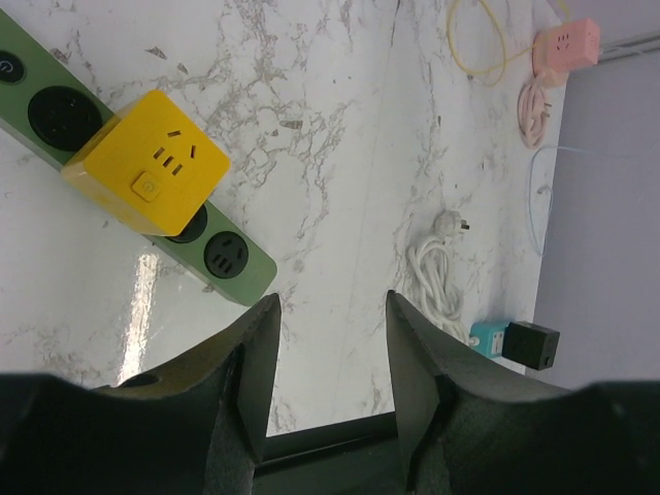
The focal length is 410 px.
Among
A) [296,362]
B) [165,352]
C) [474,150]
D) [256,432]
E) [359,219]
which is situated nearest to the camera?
[256,432]

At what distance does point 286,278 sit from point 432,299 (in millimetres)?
209

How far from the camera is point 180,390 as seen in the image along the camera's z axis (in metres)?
0.061

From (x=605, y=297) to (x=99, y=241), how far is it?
0.840m

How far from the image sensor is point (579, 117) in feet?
2.764

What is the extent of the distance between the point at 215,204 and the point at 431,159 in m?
0.305

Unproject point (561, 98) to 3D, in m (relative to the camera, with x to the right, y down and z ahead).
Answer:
(0.448, -0.299, 0.795)

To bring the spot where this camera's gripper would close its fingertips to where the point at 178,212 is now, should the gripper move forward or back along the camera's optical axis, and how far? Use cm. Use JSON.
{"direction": "forward", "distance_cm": 7.6}

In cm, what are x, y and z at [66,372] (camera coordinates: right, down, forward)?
(-18.4, 8.4, 27.3)

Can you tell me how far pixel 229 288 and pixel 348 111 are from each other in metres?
0.225

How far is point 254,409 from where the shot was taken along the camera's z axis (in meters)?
0.101

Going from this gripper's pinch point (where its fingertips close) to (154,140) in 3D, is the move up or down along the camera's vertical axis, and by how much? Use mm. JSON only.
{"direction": "up", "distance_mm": 76}

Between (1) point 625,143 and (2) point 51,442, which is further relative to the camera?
(1) point 625,143

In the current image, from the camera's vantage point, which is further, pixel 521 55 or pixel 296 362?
pixel 521 55

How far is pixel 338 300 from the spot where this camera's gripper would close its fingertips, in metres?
0.291

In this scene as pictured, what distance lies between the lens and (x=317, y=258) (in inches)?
16.21

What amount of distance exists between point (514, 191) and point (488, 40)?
245 millimetres

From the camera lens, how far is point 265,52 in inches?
13.87

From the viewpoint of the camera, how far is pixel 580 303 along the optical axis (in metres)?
0.792

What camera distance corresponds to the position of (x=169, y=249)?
28.6cm

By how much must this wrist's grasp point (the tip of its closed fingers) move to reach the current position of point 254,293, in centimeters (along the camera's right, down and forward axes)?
(-6.5, 1.8, 18.2)

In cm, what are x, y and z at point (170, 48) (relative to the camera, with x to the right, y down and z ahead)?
(-12.4, -15.0, 29.9)

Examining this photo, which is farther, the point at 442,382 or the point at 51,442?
the point at 442,382

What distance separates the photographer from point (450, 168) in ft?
1.826

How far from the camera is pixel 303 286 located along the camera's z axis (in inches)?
15.88

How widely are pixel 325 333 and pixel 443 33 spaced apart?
41.0 cm

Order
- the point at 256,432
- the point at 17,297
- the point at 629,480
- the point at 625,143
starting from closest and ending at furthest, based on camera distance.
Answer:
the point at 629,480
the point at 256,432
the point at 17,297
the point at 625,143
